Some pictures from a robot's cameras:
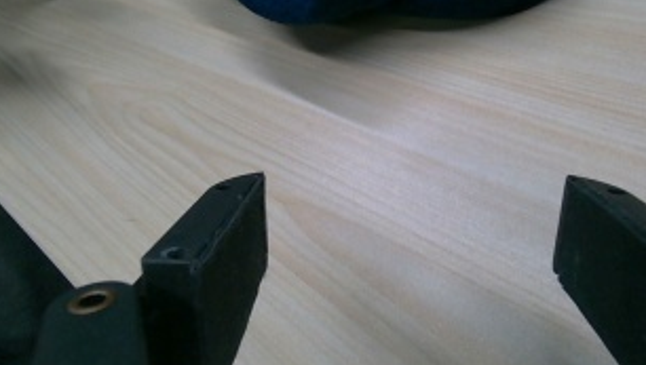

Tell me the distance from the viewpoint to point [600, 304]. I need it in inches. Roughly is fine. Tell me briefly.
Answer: Roughly 3 inches.
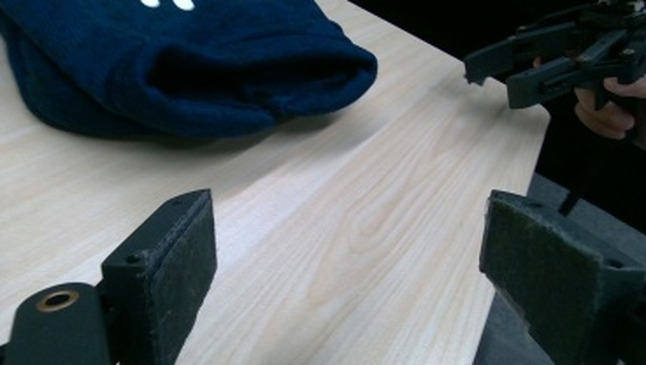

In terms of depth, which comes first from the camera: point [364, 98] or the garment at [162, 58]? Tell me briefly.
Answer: The garment at [162, 58], by the look of it.
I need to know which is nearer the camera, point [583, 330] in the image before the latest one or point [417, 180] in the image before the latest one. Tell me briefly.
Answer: It looks like point [583, 330] in the image before the latest one is nearer.
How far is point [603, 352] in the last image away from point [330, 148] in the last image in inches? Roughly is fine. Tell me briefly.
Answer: approx 7 inches
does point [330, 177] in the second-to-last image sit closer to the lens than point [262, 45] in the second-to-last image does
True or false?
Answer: true
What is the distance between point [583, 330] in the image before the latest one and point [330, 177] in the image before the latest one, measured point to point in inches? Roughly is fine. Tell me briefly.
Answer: The distance is about 4 inches.
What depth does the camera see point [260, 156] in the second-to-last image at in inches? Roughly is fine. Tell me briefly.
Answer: About 7 inches from the camera.
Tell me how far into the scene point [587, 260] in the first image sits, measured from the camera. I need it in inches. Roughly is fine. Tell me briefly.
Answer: That's 3 inches.
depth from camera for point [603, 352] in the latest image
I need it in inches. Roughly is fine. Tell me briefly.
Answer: Roughly 3 inches.
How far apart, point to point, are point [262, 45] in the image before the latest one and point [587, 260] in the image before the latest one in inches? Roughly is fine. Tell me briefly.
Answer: Around 7 inches.
